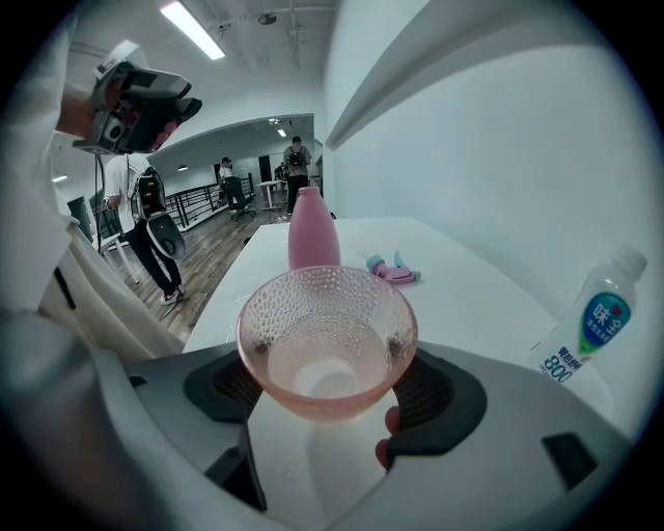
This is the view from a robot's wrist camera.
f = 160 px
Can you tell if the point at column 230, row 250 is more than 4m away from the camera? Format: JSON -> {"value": false}
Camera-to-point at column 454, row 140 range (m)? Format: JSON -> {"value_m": 0.349}
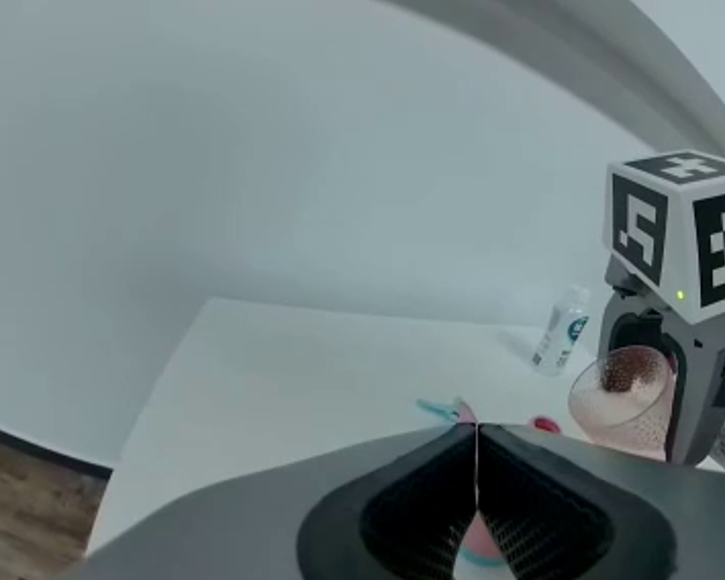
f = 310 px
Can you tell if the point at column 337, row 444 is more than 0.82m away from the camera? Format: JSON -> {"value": false}
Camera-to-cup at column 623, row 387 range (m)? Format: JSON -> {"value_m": 0.171}
